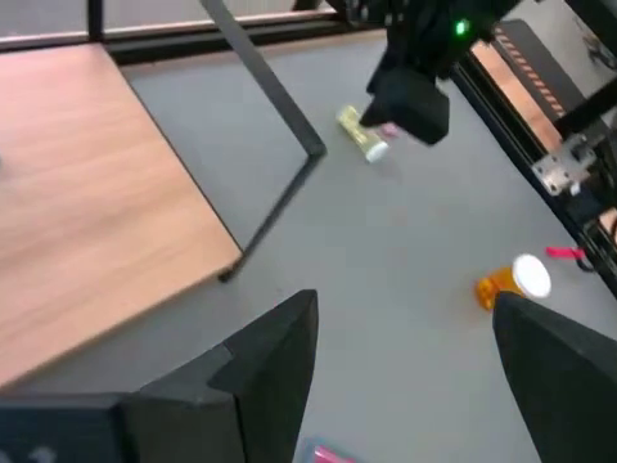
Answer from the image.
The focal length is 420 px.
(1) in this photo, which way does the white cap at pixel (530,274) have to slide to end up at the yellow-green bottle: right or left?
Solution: left
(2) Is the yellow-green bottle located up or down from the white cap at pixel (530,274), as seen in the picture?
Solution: up
